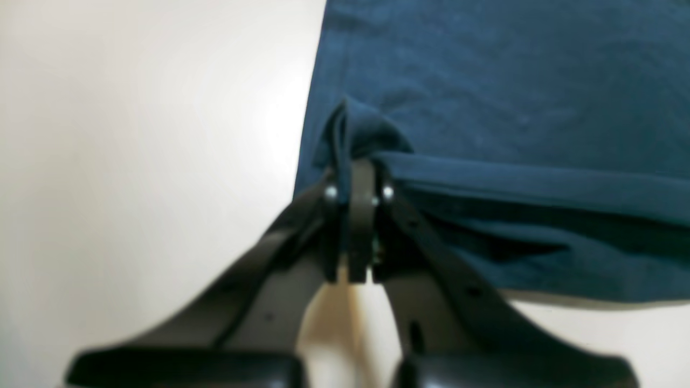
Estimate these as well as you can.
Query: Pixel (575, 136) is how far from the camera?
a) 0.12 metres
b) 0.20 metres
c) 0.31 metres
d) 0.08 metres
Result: b
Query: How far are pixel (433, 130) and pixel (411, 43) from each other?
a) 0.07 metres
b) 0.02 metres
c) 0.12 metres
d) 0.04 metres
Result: a
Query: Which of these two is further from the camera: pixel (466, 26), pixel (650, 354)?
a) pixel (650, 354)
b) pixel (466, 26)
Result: b
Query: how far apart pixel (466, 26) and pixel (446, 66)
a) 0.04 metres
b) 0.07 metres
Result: a
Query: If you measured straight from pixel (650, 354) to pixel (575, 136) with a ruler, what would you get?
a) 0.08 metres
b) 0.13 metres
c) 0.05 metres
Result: b
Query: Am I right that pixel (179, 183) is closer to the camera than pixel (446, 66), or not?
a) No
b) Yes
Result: b
